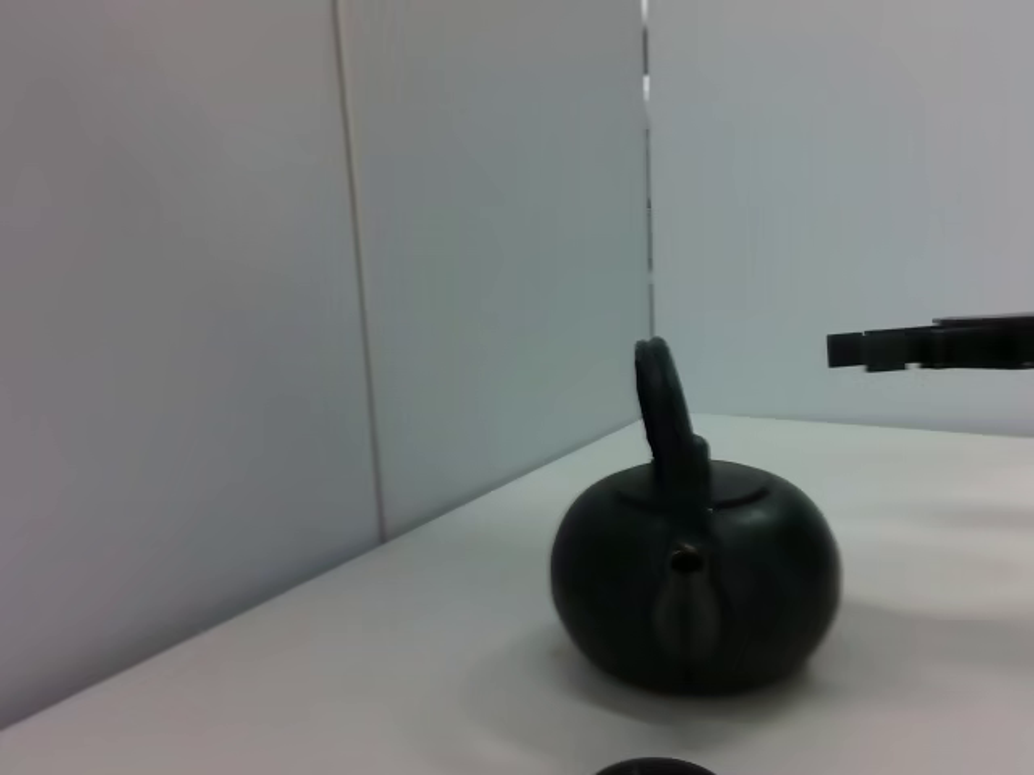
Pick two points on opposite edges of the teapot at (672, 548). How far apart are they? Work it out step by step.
Real size ≈ 11.6 cm
Edges: (573, 640), (758, 469)
Size in the image = √((758 − 573)² + (640 − 469)²) = 252 px
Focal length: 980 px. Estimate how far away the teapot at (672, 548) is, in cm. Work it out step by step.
Distance from the camera = focal length × real size ÷ size in the image = 980 × 11.6 ÷ 252 = 45.1 cm
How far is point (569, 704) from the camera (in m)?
0.438
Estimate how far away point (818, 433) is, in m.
0.845
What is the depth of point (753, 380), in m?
0.907
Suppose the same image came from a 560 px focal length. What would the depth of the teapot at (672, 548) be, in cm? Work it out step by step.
Distance from the camera = focal length × real size ÷ size in the image = 560 × 11.6 ÷ 252 = 25.8 cm
